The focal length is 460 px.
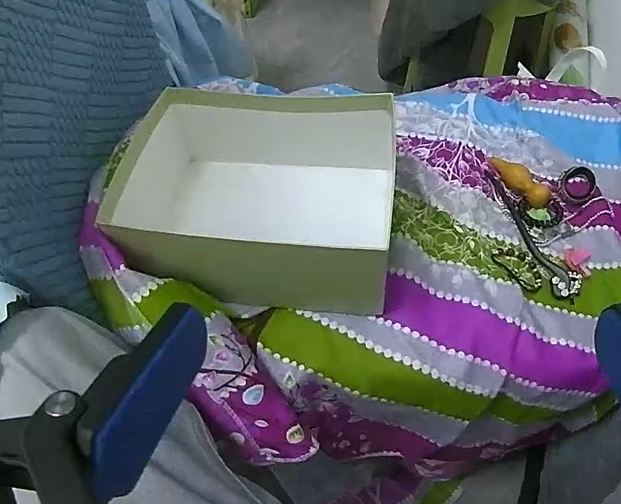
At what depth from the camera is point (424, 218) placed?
464 mm

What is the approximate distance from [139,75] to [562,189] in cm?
50.6

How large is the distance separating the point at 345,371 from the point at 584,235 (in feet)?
0.967

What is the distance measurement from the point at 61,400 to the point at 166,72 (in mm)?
548

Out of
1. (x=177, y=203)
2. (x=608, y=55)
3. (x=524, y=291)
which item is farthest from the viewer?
(x=608, y=55)

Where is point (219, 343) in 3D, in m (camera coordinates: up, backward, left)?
(-0.074, -0.364, 0.075)

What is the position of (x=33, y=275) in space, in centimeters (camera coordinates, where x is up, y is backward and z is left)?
(-2.9, -32.8, 22.7)

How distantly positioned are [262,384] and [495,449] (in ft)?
0.930

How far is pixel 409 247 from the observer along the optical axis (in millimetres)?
430

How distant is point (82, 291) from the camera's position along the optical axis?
0.385 metres

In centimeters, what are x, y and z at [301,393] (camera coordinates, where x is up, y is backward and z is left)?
(-12.5, -39.6, 1.2)

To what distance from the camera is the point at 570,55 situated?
692 millimetres

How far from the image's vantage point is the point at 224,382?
35.6 cm

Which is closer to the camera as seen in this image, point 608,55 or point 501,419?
point 501,419

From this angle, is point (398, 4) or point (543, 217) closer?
point (543, 217)

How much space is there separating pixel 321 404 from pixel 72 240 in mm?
272

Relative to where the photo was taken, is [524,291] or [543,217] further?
[543,217]

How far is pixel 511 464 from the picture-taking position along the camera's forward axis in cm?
67.0

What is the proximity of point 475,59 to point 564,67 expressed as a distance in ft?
0.787

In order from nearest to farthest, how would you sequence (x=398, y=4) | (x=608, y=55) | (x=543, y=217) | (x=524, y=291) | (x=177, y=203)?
(x=524, y=291)
(x=543, y=217)
(x=177, y=203)
(x=608, y=55)
(x=398, y=4)

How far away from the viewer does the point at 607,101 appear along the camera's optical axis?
500 millimetres

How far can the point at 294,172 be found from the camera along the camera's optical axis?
509 millimetres

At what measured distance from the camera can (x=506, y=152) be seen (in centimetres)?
50.6
